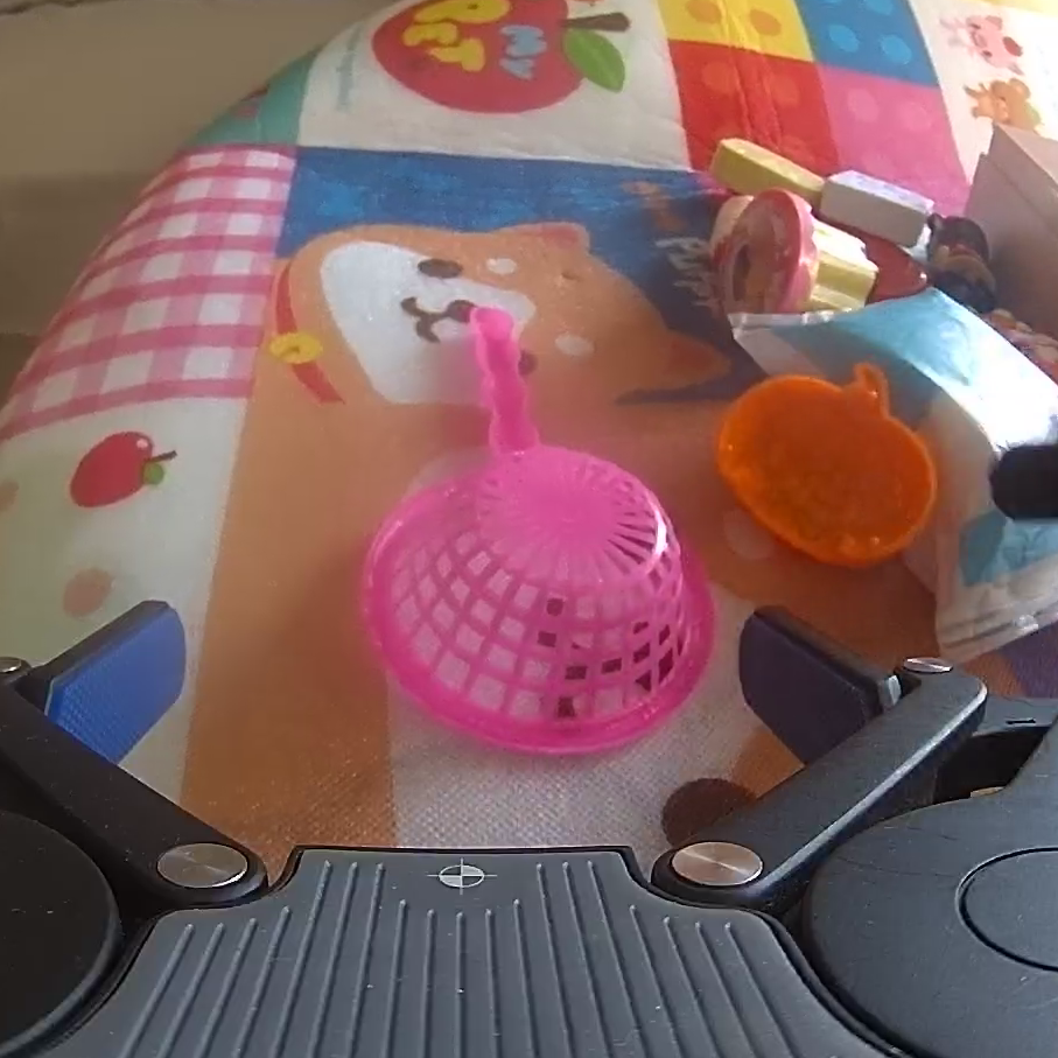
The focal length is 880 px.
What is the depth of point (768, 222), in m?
0.29
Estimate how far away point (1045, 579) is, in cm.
17.1
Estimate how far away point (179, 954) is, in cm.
5.0
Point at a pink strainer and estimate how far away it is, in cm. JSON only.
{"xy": [535, 591], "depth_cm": 16.8}
